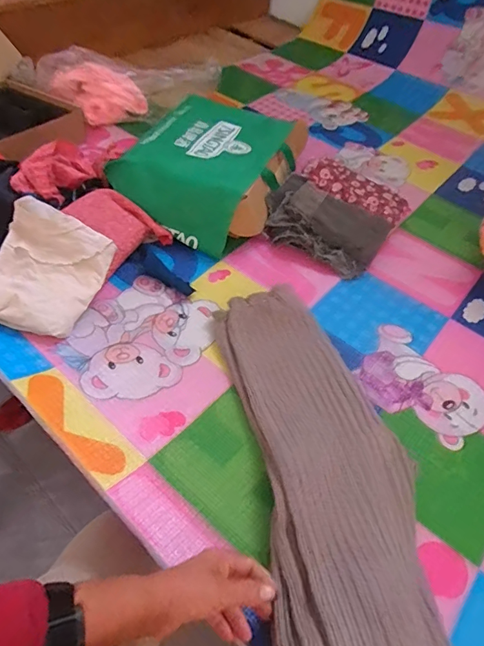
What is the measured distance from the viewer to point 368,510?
0.544 meters

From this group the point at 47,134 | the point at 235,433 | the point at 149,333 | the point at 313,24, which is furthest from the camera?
the point at 313,24

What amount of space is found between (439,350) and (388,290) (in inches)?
5.98

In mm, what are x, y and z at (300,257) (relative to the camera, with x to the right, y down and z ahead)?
(117, -131, 897)

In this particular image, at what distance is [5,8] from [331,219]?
3.799 ft

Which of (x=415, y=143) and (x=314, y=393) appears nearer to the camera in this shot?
(x=314, y=393)

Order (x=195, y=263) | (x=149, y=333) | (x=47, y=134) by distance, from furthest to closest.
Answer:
1. (x=47, y=134)
2. (x=195, y=263)
3. (x=149, y=333)

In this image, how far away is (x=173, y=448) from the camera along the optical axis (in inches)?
24.43

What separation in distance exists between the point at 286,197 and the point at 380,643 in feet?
2.571

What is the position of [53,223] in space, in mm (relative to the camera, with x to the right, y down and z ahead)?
(-313, -165, 748)

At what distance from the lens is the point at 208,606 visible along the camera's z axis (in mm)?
419

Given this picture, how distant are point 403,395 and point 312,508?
10.81 inches

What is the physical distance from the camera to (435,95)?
1.523 m

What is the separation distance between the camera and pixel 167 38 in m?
1.613

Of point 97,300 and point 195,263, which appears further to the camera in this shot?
point 195,263

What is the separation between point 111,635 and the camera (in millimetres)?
384

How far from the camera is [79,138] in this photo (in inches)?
41.78

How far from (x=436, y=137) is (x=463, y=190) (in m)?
0.250

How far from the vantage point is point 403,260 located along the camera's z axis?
3.074 feet

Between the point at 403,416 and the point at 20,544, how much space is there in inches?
36.48

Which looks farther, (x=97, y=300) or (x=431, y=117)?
(x=431, y=117)

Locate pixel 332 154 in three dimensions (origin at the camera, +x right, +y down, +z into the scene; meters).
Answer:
(0.243, -0.451, 1.206)

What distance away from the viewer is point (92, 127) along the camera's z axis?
3.765ft
